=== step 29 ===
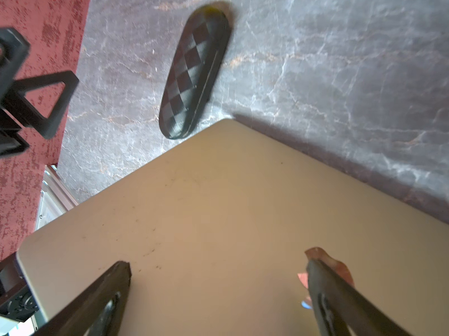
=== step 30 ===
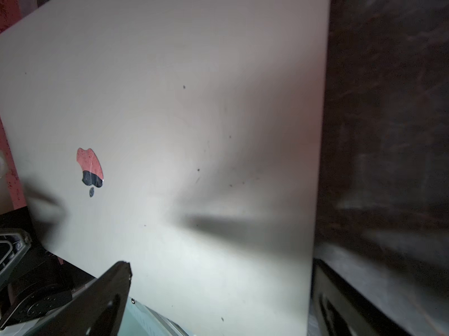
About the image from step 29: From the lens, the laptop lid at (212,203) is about 15 cm away.
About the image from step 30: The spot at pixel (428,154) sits 8 cm from the camera.
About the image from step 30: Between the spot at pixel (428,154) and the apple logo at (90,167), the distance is 19 cm.
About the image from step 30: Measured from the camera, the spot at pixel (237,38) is 7 cm away.
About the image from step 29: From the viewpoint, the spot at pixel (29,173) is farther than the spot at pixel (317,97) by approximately 27 cm.
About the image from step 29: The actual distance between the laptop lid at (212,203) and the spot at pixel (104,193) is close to 9 cm.
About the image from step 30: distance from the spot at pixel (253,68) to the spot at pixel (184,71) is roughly 3 cm
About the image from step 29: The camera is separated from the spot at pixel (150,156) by 32 cm.
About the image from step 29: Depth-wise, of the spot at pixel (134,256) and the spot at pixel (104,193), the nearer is the spot at pixel (134,256).
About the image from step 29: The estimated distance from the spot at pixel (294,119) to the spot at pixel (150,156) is 23 cm.
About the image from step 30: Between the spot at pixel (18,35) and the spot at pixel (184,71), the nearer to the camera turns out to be the spot at pixel (184,71).
